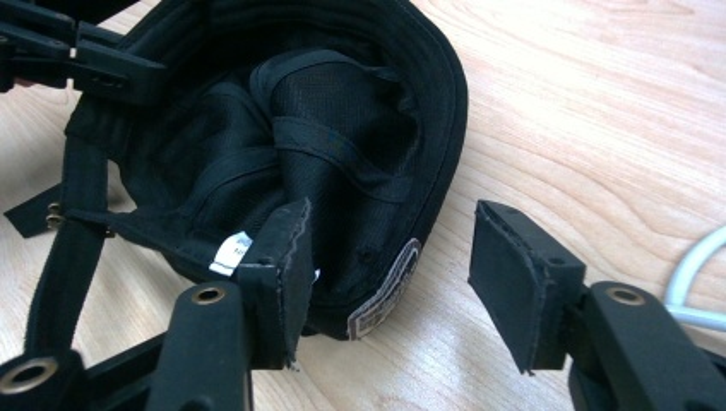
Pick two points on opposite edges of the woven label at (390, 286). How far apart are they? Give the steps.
Physical span ≈ 3.9 cm
Edge pixels: (351, 338), (420, 249)
Span in the image = sqrt((420 - 351)^2 + (338 - 249)^2) = 113 px
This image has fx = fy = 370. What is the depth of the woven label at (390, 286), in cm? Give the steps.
Depth = focal length * physical span / span in the image = 370 * 3.9 / 113 = 12.8 cm
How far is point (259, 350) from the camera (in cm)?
7.3
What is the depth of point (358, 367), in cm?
13.8
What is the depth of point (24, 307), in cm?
17.9
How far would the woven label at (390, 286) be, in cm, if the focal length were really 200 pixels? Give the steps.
Depth = focal length * physical span / span in the image = 200 * 3.9 / 113 = 6.9 cm
